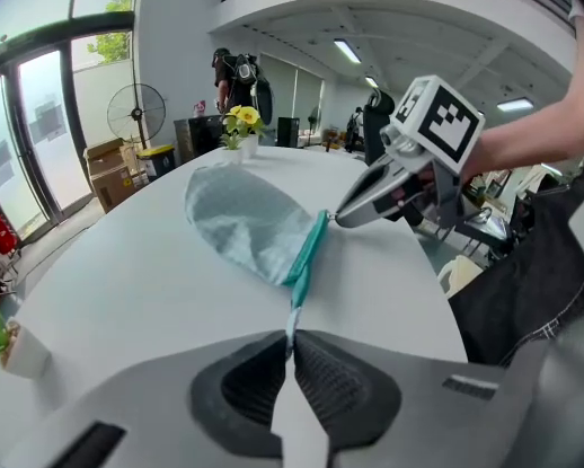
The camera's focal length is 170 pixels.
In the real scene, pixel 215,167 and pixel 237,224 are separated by 80 mm, point to point.
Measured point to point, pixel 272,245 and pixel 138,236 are 210 mm apart.
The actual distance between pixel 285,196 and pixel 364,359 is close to 214 mm.
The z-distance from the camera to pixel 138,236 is 201 mm.
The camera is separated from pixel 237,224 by 175 mm.
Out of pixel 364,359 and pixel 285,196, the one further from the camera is pixel 285,196.
